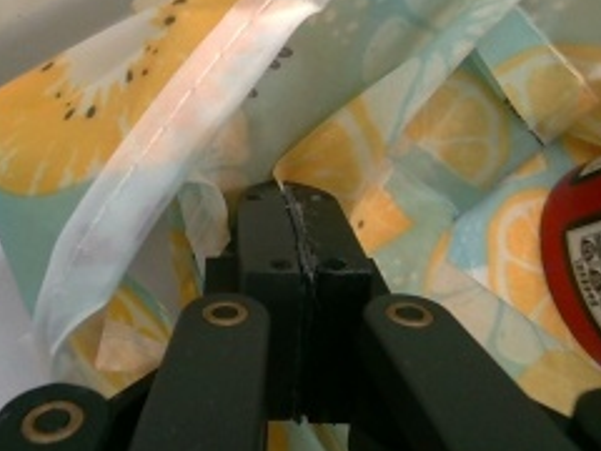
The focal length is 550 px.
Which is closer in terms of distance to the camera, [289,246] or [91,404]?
[91,404]

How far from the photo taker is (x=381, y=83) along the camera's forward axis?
105 mm

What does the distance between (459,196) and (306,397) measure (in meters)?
0.075

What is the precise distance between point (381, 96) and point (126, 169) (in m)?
0.054

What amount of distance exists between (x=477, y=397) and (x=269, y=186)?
5.5 centimetres

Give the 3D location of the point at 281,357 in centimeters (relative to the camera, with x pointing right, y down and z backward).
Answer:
(-0.3, 1.9, -7.8)

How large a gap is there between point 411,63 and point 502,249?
5.7cm

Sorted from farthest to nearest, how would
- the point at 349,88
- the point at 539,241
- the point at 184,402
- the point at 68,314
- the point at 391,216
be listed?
1. the point at 539,241
2. the point at 391,216
3. the point at 349,88
4. the point at 68,314
5. the point at 184,402

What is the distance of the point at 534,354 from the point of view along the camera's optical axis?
132 millimetres

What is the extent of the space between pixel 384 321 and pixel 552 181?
10.8 centimetres

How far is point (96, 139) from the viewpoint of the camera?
0.244 feet

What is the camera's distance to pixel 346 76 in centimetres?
10.0

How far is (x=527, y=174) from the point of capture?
15.3cm

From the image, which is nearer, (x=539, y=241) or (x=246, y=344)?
(x=246, y=344)

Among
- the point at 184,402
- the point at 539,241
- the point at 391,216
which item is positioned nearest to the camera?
the point at 184,402

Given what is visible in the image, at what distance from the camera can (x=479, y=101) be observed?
0.139 m

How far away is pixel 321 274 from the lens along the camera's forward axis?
3.05 inches

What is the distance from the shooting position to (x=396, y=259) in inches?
4.71

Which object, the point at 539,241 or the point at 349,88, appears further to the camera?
the point at 539,241

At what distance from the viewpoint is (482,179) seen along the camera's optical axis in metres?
0.142

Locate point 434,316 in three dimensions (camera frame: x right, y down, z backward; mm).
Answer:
(16, 11, -70)

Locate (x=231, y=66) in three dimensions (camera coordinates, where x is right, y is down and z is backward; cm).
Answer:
(-1.0, -2.2, -7.5)
